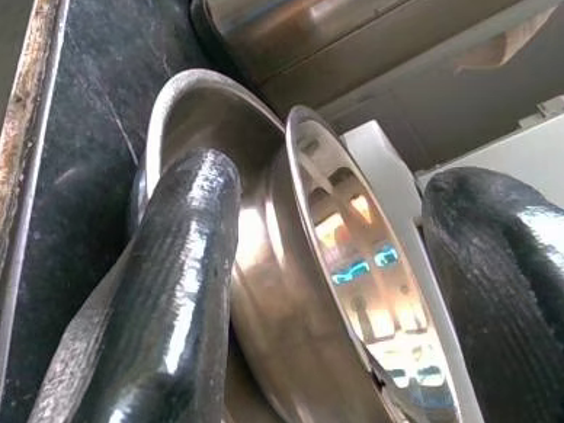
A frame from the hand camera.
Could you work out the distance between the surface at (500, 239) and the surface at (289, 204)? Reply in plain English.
Around 114 mm, point to point.
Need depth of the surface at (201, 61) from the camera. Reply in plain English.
It's 304 mm away.
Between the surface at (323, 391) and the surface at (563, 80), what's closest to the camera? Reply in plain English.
The surface at (323, 391), by the look of it.
